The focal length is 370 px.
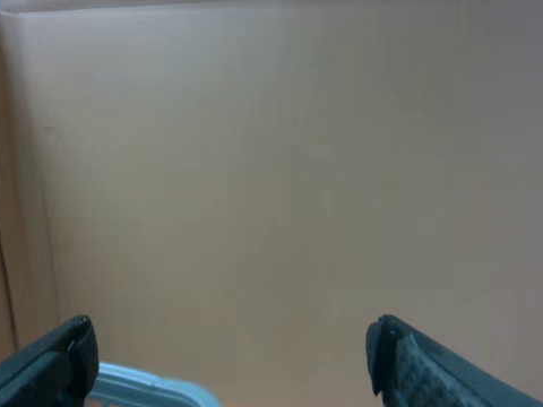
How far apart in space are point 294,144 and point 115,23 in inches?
14.51

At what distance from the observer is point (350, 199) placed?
2.051ft

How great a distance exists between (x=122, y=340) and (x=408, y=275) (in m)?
0.587

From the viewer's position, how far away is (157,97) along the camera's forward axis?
624mm

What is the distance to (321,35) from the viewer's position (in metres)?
0.570

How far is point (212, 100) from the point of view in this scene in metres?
0.614

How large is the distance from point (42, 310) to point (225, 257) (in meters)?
0.423

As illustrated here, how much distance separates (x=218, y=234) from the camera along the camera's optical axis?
67.0cm

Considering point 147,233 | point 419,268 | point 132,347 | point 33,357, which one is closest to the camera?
point 33,357

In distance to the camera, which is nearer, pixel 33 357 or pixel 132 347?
pixel 33 357

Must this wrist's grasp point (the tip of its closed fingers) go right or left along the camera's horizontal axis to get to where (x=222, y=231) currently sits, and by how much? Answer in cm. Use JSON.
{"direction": "left", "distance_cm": 8.1}

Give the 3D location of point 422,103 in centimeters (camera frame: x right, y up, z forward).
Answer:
(22.6, 15.1, 57.5)

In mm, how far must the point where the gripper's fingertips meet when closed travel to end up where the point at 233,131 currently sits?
553

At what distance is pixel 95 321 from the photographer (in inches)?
29.64

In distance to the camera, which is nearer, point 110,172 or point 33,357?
point 33,357

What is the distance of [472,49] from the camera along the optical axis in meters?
0.549

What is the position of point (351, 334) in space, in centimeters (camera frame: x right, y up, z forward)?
(14.4, -23.9, 68.4)

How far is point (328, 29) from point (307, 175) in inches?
8.94

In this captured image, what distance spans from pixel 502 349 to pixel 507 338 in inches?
0.90

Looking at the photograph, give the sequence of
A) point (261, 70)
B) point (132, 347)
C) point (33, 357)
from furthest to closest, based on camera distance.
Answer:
point (132, 347), point (261, 70), point (33, 357)

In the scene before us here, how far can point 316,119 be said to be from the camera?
1.970 feet

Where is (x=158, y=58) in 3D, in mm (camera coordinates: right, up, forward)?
(-192, 247, 608)

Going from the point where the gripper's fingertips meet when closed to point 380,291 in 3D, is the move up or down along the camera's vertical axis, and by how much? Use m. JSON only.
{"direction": "down", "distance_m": 0.119}

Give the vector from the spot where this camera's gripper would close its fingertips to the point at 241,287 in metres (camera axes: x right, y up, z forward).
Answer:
(-0.048, -0.125, 0.595)

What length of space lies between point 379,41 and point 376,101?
8.7 centimetres

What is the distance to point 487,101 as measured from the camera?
1.845 ft
